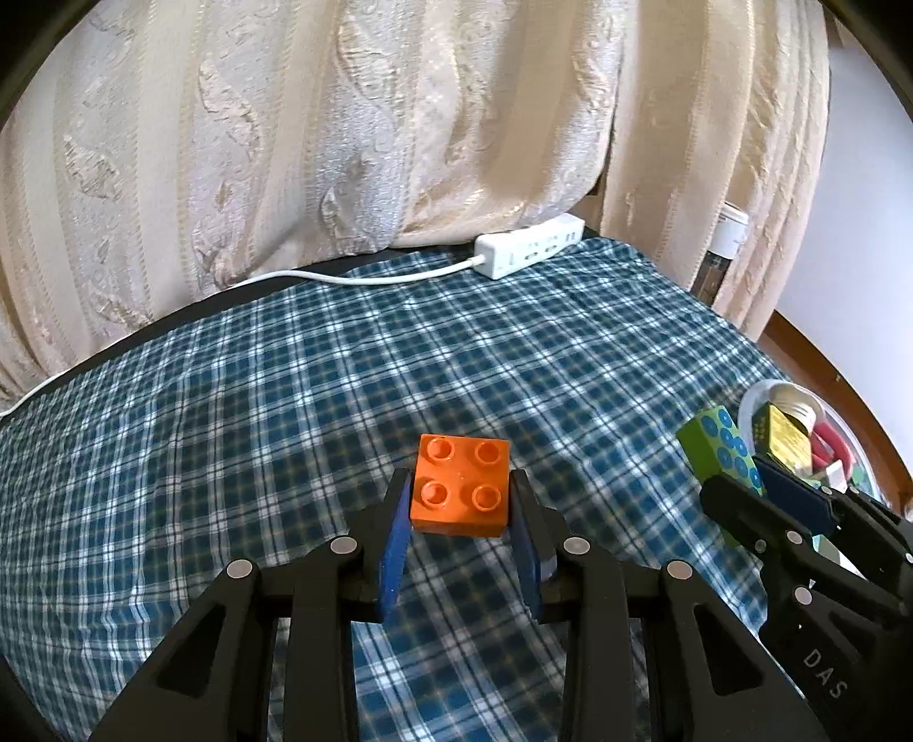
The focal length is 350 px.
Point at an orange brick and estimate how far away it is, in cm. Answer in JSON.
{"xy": [461, 475], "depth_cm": 11.2}
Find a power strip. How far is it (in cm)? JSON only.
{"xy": [508, 251], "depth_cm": 35.7}
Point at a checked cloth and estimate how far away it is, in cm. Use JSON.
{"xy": [235, 434], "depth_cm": 21.8}
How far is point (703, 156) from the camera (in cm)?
34.7
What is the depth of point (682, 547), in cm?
16.8
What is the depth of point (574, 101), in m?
0.25
